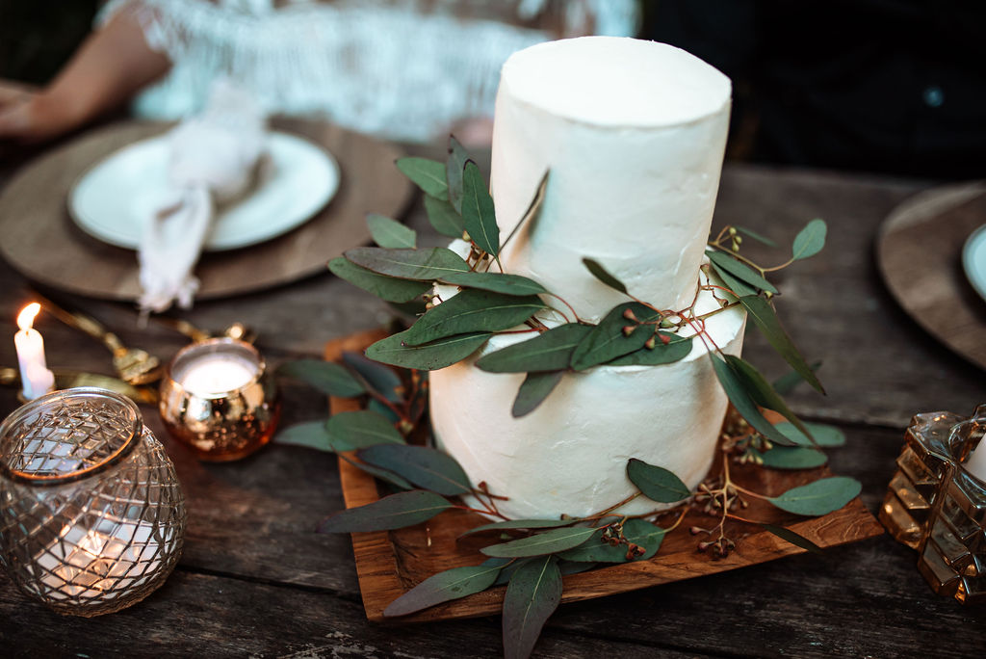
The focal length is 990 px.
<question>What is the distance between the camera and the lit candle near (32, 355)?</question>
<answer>52.1 cm.</answer>
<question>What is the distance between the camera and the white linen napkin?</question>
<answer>74.6 cm.</answer>
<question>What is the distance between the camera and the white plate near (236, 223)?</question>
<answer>77.7 cm.</answer>
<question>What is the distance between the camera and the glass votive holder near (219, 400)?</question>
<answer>56.8 cm.</answer>
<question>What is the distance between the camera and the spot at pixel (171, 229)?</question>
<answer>73.0 cm.</answer>
